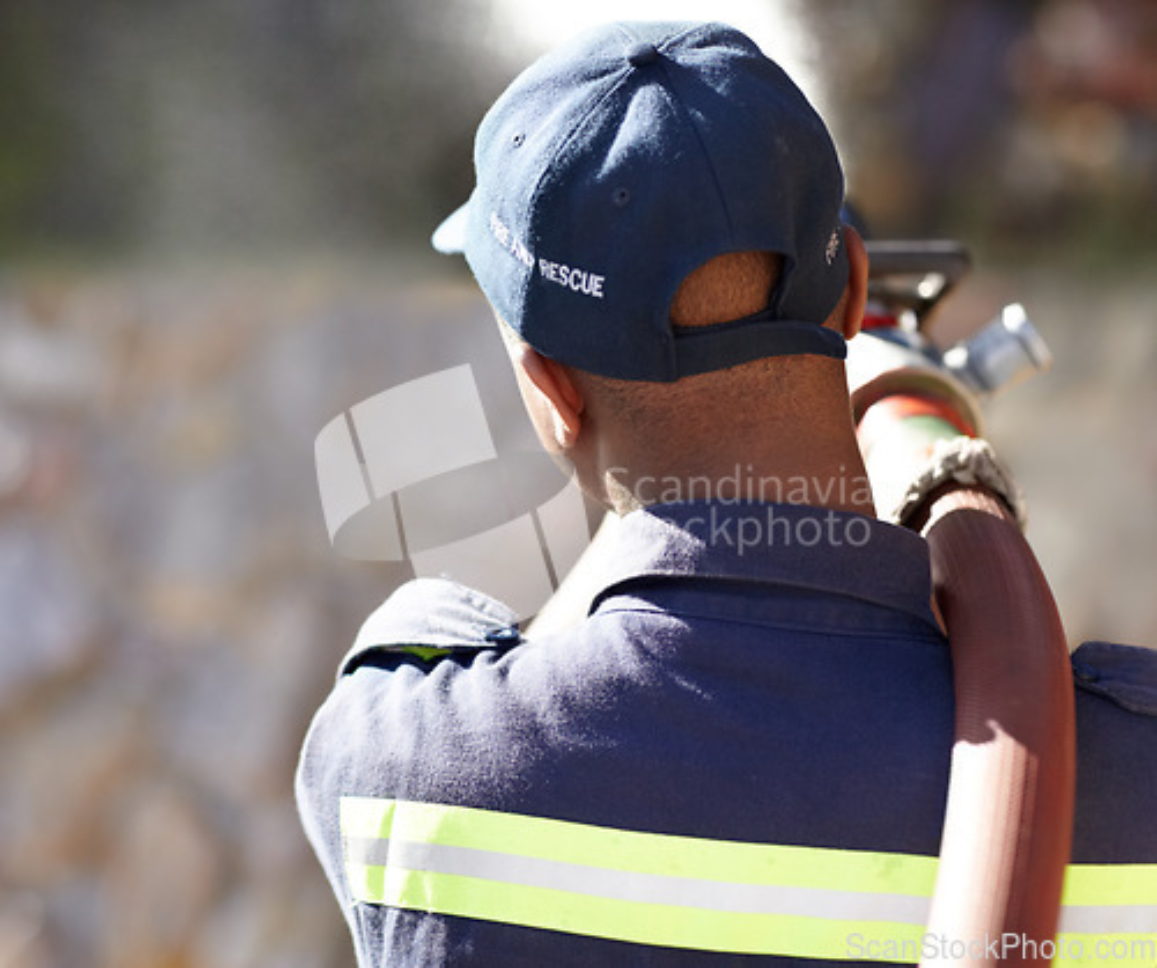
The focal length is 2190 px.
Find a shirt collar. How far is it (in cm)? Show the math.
Pixel: (771, 552)
Endpoints: (609, 538), (926, 563)
Span in the image = sqrt((926 - 609)^2 + (563 - 538)^2) = 318 px
True span: about 16.9 cm
Distance from the camera = focal length * true span / span in the image = 2190 * 16.9 / 318 = 116.4 cm
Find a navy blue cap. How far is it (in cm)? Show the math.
Pixel: (651, 200)
Endpoints: (443, 223), (841, 204)
Span in the image = sqrt((841 - 443)^2 + (223 - 204)^2) = 398 px
True span: about 21.1 cm
Distance from the camera = focal length * true span / span in the image = 2190 * 21.1 / 398 = 116.1 cm
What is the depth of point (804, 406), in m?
1.179
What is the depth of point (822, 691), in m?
1.141
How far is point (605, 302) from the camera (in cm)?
115.5
